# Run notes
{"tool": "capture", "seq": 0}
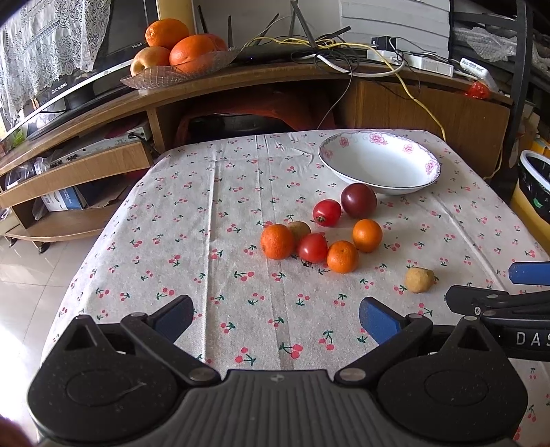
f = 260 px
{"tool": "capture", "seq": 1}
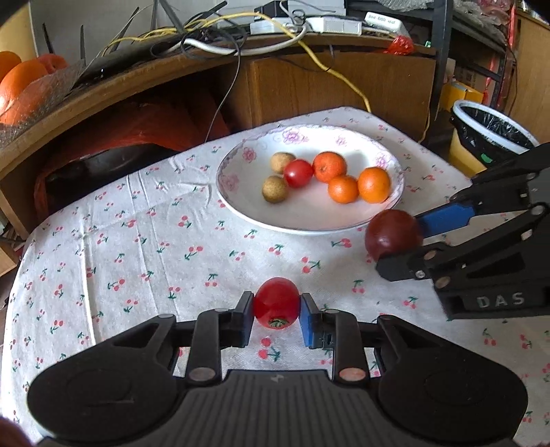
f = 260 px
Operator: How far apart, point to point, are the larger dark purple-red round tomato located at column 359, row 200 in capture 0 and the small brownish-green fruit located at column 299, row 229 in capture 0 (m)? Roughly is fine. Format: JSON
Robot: {"value_m": 0.08}
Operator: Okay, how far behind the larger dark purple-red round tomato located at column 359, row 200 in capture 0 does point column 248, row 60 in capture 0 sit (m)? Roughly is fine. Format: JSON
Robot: {"value_m": 0.18}
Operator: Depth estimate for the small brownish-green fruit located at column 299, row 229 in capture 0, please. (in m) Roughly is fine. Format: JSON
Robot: {"value_m": 0.25}
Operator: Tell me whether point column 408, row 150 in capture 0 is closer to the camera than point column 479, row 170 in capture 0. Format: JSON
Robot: {"value": true}
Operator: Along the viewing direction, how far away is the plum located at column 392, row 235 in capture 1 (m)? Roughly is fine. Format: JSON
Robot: {"value_m": 0.15}
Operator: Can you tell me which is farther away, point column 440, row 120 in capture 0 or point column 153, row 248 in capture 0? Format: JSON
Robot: {"value": "point column 440, row 120 in capture 0"}
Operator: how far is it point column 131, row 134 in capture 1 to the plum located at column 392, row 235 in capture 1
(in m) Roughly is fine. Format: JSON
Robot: {"value_m": 0.35}
